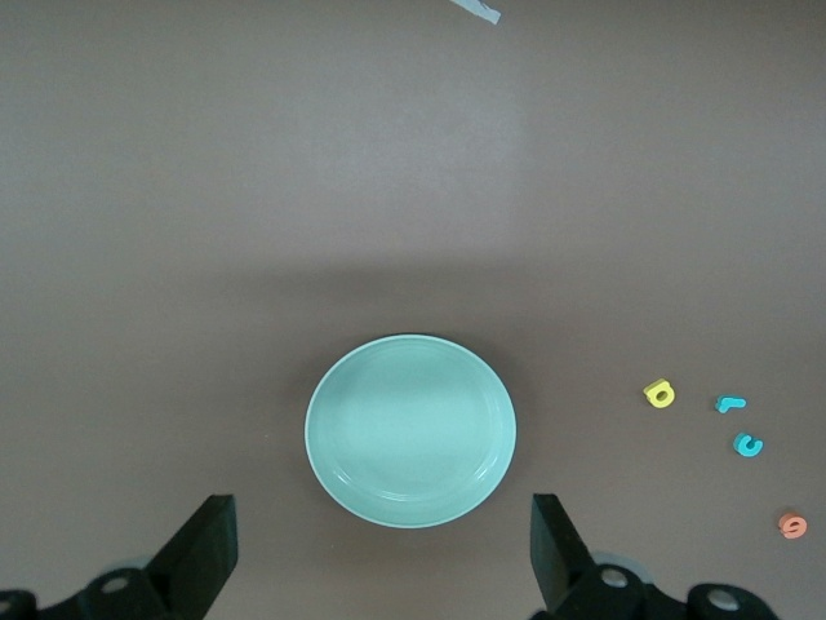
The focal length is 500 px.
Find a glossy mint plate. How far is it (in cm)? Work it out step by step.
Position in the image: (411, 426)
Edges: (306, 431), (515, 431)
Span in pixels = 515 − 306 = 209 px
Physical span ≈ 19.7 cm
Depth = focal length × physical span / span in pixels = 500 × 19.7 / 209 = 47.1 cm
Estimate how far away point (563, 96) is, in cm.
43.1
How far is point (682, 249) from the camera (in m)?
0.46
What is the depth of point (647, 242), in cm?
46.1
